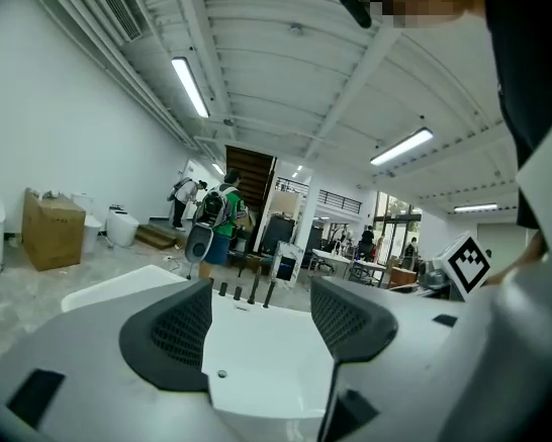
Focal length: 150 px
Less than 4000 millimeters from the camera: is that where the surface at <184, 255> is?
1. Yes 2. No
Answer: 1
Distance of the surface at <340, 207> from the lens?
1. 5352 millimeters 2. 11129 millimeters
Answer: 1
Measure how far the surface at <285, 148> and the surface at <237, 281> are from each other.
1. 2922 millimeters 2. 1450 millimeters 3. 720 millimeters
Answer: 1
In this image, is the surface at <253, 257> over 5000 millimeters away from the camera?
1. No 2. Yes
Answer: 1
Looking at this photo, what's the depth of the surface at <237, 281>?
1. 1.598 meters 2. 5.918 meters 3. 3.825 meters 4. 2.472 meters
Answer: 4
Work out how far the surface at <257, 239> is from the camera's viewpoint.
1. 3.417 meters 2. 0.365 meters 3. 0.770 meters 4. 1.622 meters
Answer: 1
